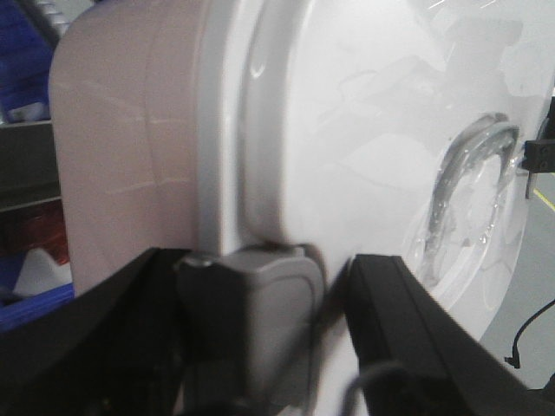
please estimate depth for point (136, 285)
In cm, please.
Looks like 8.9 centimeters.
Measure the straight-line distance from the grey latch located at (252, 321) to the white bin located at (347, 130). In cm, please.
Looks like 5.0 centimeters.
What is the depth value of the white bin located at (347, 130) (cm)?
Its depth is about 10.4 centimeters.
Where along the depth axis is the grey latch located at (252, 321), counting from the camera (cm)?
Its depth is about 8.4 centimeters.
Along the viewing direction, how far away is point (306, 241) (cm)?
Depth: 10.0 centimeters.
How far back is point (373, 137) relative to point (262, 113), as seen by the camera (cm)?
by 2.6 centimeters
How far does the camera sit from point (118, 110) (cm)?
Its depth is about 10.6 centimeters.
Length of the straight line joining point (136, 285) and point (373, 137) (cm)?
Somewhere around 6.9 centimeters.
